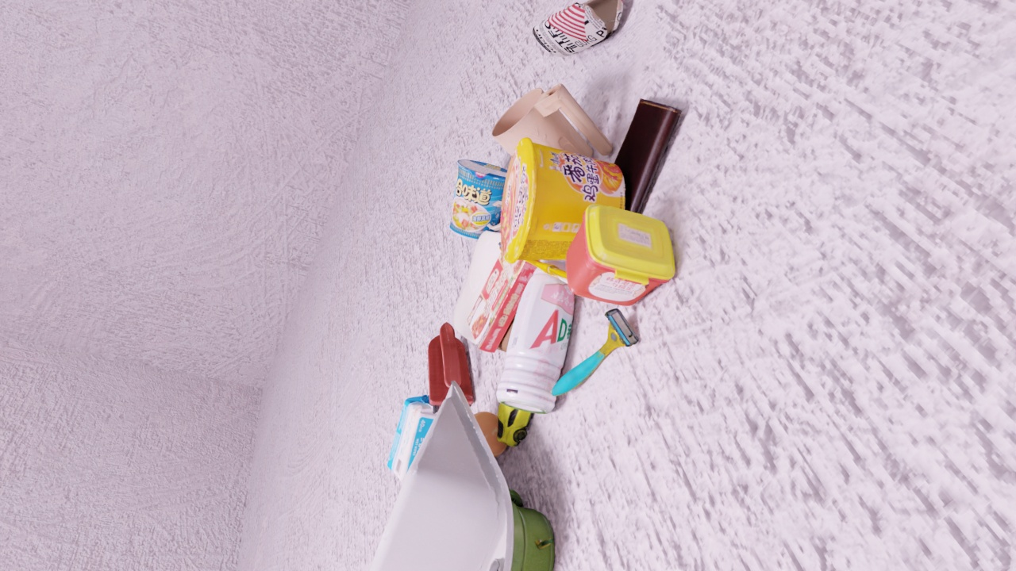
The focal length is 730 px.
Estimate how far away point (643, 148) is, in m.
0.788
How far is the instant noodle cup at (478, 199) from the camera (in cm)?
114.6
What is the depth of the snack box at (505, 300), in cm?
94.6
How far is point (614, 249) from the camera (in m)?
0.672
